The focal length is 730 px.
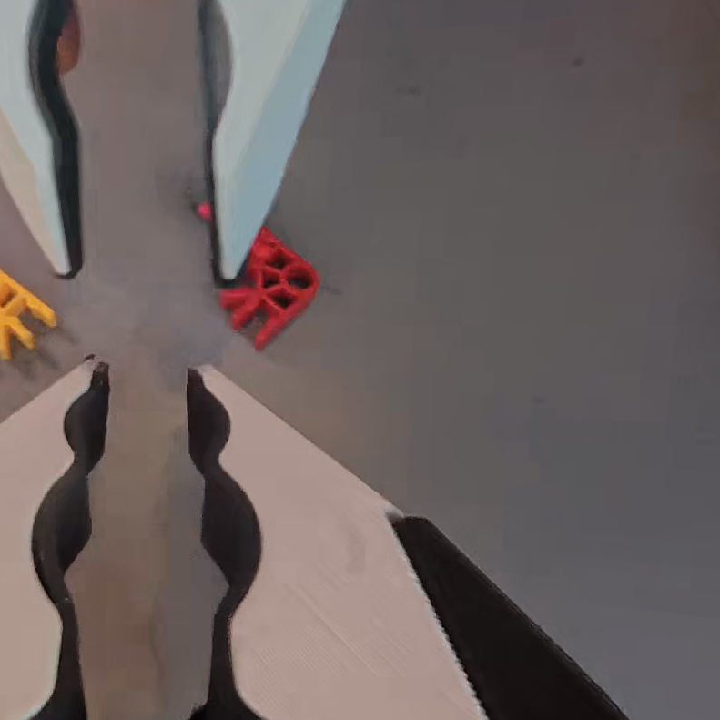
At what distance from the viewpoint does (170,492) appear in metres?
0.16

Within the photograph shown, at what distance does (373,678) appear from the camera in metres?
0.07

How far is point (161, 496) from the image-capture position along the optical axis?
0.512ft

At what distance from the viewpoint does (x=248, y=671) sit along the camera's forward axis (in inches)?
2.81

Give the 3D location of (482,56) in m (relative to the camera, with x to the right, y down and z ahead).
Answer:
(0.028, -0.082, 0.237)

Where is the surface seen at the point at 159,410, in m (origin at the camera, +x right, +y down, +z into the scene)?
(-0.048, 0.012, 0.165)

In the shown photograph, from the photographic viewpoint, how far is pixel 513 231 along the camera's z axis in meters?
0.21

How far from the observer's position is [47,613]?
72 mm

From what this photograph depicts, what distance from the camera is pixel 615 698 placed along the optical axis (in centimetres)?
16.3

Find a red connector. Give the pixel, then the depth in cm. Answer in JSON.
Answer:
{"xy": [274, 287], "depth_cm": 18.0}

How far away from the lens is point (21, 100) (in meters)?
0.12

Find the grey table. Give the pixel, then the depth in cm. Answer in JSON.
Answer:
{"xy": [515, 335], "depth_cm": 19.8}
